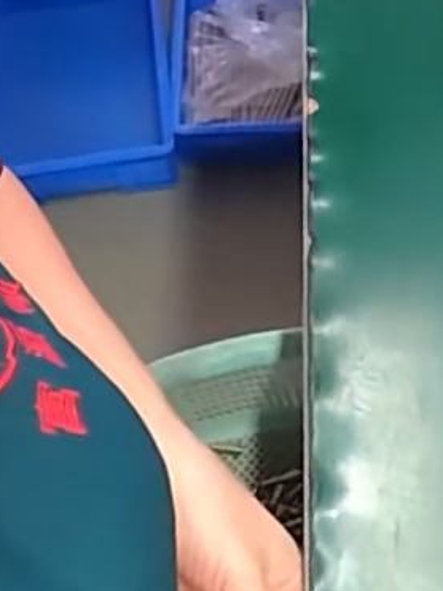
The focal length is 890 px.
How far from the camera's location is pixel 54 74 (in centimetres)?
128.2

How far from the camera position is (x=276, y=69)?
120.1 centimetres

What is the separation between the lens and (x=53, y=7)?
4.277ft

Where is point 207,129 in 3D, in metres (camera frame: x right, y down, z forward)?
(-0.018, -0.224, 1.185)

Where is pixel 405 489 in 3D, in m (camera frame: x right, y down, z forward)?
(0.085, 0.088, 0.421)

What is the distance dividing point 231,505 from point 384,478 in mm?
82

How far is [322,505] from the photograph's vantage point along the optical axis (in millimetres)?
415

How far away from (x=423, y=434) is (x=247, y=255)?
826 millimetres

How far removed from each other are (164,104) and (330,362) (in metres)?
0.82

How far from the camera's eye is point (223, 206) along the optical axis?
1242 mm

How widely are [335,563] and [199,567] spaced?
66mm

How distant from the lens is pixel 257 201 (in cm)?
122.2

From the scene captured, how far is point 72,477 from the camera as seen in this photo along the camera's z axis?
0.939ft

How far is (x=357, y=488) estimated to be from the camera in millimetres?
418

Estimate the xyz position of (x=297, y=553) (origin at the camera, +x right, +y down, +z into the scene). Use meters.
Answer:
(0.033, 0.111, 0.403)

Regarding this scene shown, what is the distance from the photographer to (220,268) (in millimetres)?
1263

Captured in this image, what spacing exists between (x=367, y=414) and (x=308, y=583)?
3.23 inches
